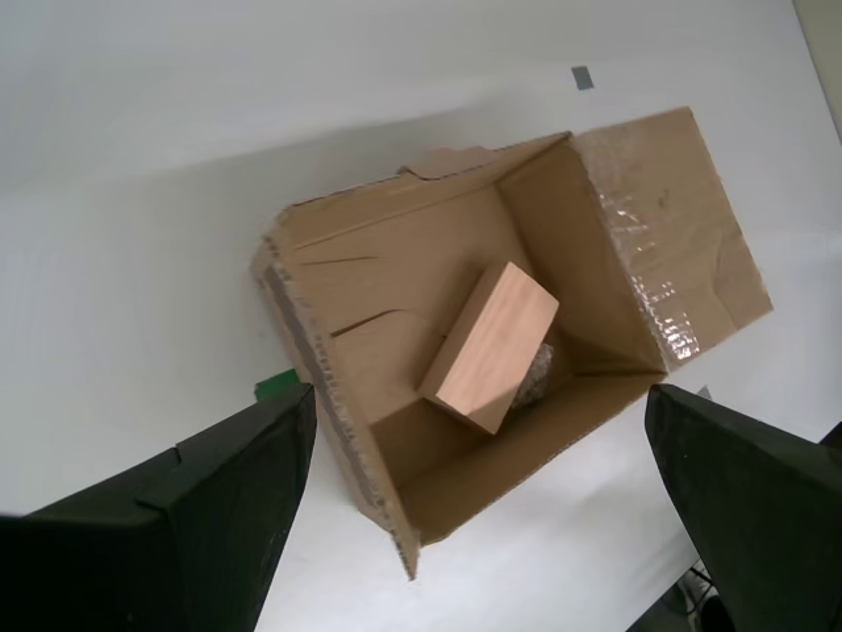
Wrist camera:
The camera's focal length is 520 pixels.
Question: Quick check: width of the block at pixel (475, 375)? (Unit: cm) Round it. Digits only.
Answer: 7

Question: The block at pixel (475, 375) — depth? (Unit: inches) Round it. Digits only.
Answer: 15

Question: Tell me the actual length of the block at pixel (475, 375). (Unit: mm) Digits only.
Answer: 125

